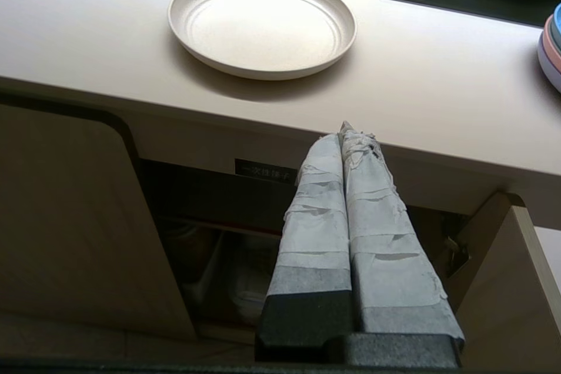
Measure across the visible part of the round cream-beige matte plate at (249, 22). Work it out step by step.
True size ≈ 19.2 cm
Endpoints: (168, 11), (354, 37)
Apparent size = √((354 - 168)² + (37 - 11)²) = 188 px
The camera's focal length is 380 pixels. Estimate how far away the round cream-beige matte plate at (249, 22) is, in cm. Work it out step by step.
Depth = focal length × true size / apparent size = 380 × 19.2 / 188 = 38.8 cm
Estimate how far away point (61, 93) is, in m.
0.335
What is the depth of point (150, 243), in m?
0.542
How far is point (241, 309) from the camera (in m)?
0.886
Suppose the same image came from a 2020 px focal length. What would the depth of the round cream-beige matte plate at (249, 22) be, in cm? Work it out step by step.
Depth = focal length × true size / apparent size = 2020 × 19.2 / 188 = 206.3 cm
